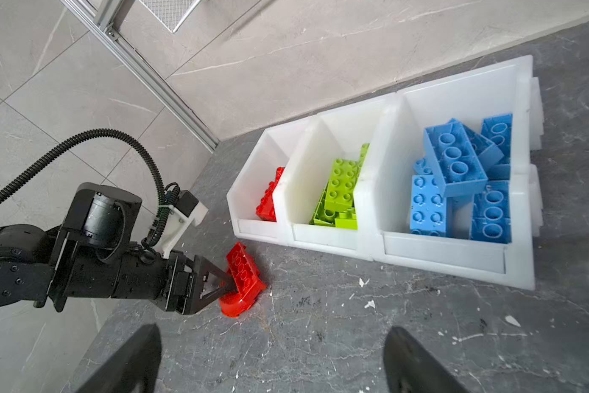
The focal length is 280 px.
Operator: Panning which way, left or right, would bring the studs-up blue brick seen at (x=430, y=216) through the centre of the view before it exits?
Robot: right
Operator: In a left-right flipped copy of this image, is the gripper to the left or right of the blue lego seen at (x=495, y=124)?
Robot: right
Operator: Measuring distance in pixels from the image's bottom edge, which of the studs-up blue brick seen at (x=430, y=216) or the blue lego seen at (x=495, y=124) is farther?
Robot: the blue lego
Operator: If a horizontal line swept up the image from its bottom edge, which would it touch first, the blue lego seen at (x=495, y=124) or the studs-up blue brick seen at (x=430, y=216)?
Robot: the studs-up blue brick
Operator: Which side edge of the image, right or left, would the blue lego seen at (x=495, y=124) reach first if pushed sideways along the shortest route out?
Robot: right
